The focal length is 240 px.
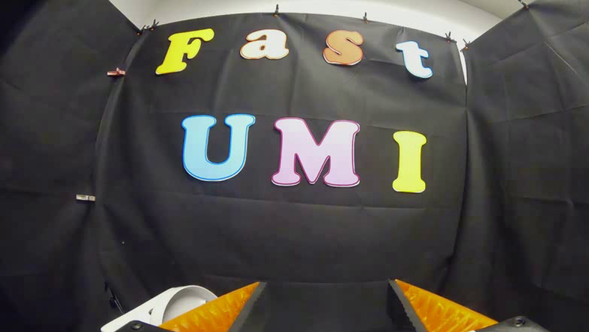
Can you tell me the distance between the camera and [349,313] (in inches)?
35.95

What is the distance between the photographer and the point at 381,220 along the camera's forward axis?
0.961 m

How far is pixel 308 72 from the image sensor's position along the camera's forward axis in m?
1.060

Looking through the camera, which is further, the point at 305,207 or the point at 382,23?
the point at 382,23

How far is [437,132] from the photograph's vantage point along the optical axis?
1.013m

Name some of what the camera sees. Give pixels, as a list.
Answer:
- toilet lid [186,302]

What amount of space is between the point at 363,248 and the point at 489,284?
65.4cm

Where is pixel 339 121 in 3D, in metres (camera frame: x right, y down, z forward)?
(0.191, -0.222, 1.024)

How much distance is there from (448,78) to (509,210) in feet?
2.826

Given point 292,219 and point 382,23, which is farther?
point 382,23

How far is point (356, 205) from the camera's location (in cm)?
97.1

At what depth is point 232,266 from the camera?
0.952 metres

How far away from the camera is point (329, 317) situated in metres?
0.914

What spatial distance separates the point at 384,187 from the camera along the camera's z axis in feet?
3.213

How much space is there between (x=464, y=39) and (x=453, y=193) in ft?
4.035

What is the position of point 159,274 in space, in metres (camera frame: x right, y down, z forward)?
(-0.708, 0.597, 0.957)

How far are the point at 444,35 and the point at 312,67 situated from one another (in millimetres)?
974
